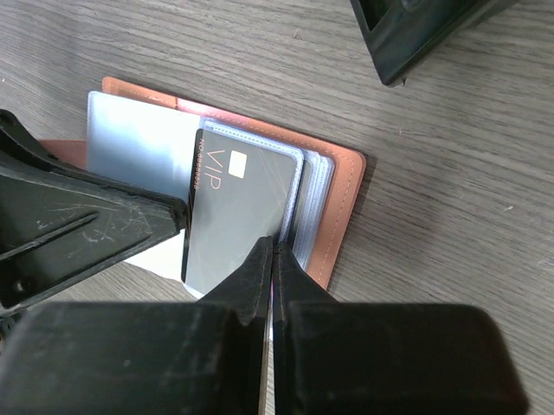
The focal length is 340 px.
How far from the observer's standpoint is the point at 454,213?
123 millimetres

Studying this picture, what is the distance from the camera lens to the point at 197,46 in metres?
0.16

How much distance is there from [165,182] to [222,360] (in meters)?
0.15

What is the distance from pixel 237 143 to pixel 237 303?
8.8 centimetres

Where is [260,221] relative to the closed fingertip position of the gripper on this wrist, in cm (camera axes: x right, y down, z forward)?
(-0.5, -1.1, 0.4)

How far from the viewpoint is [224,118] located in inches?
6.47

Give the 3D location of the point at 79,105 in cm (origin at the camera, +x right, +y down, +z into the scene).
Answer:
(-13.2, -6.7, 22.3)

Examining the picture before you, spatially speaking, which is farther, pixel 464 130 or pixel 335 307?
pixel 464 130

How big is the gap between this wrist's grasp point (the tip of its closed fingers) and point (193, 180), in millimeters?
53

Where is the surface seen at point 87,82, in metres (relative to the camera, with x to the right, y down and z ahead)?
(-0.121, -0.079, 0.213)

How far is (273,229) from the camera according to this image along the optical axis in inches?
5.95

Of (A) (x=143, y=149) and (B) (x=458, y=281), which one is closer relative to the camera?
(B) (x=458, y=281)

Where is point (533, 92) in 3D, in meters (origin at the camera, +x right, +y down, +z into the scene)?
(0.079, -0.036, 0.104)

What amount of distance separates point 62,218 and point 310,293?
0.12 metres

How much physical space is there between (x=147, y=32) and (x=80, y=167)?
85 mm

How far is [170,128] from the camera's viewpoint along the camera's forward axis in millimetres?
167

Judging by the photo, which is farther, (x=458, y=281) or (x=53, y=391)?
(x=458, y=281)

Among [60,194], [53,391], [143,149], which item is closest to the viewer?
[53,391]

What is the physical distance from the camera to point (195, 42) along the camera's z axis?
165 millimetres

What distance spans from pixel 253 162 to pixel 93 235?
79mm

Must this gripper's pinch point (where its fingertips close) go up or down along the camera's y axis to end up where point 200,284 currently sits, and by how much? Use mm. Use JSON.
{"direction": "down", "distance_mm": 23}

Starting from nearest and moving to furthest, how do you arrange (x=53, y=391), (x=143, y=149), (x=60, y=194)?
1. (x=53, y=391)
2. (x=60, y=194)
3. (x=143, y=149)

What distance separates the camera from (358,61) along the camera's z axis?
0.13m

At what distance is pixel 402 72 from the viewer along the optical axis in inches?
3.50

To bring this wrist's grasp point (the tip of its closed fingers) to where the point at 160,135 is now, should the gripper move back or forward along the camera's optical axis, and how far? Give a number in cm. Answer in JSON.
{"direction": "forward", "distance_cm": 2.1}

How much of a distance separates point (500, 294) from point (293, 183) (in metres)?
0.09

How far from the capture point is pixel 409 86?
12.1cm
